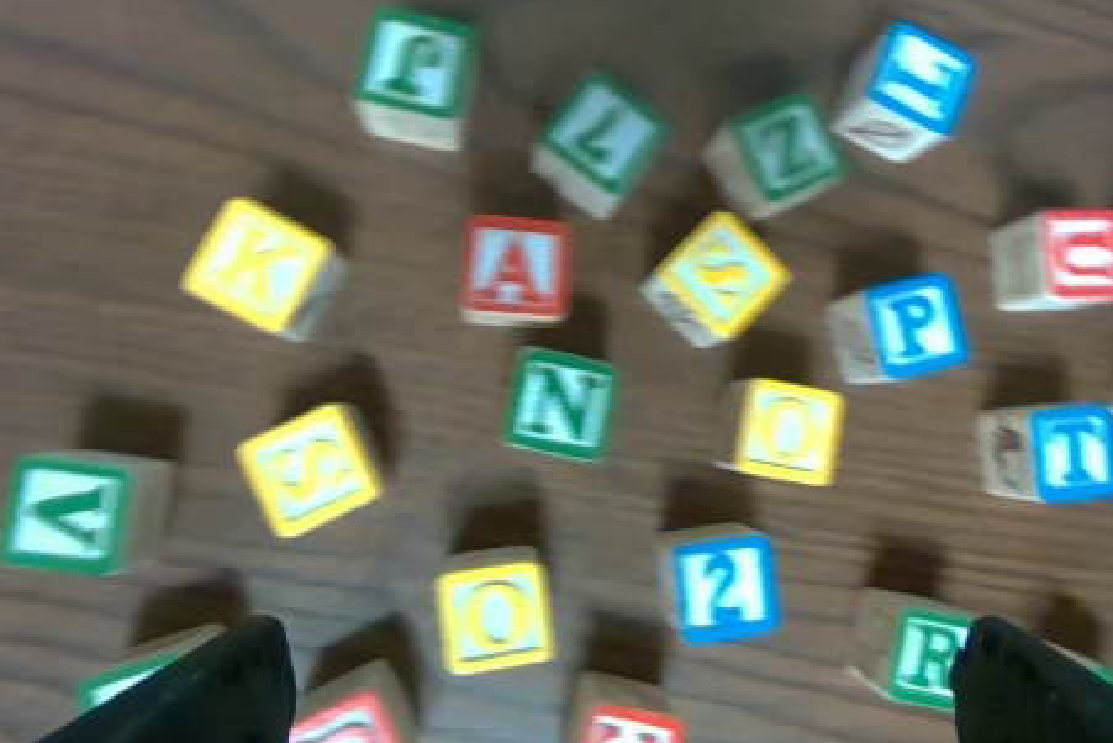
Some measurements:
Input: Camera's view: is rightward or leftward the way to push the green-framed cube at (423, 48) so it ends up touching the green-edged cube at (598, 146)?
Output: rightward
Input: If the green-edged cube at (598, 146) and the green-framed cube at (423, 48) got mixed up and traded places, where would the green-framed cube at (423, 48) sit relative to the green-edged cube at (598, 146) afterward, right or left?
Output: right
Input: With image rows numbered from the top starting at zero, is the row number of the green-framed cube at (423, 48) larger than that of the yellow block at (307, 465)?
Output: no
